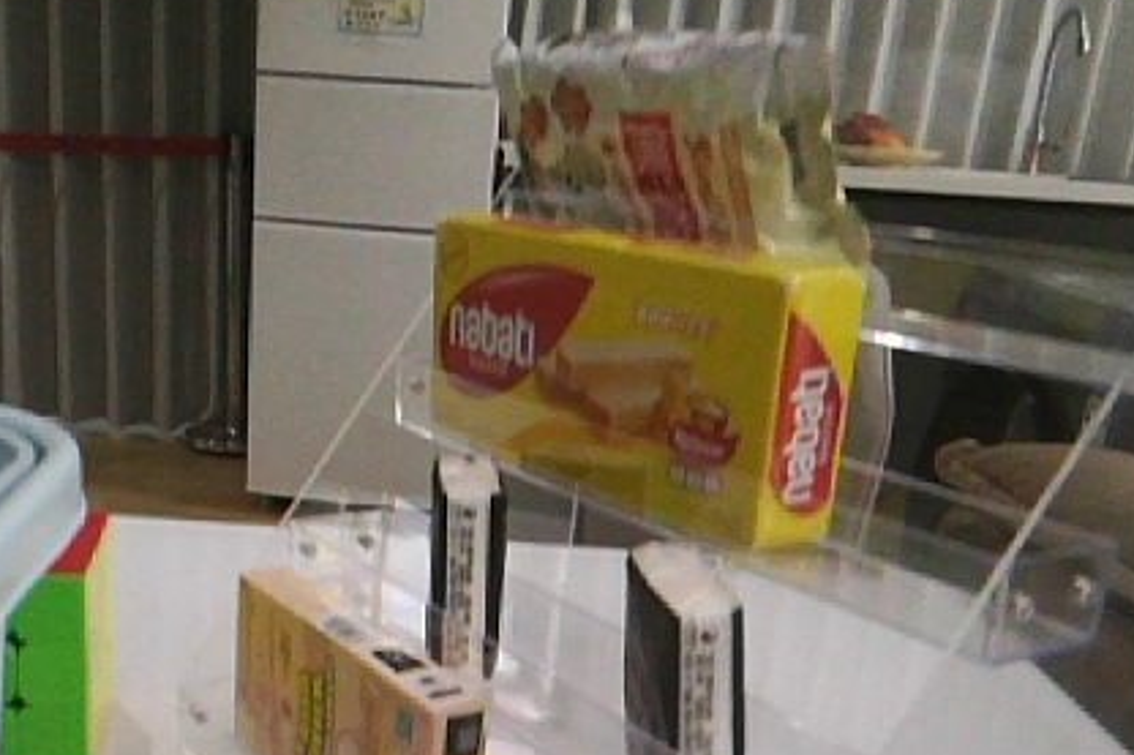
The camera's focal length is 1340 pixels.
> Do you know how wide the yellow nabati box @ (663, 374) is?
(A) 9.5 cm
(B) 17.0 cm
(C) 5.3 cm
A
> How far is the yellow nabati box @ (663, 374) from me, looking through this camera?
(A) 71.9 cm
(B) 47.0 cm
B
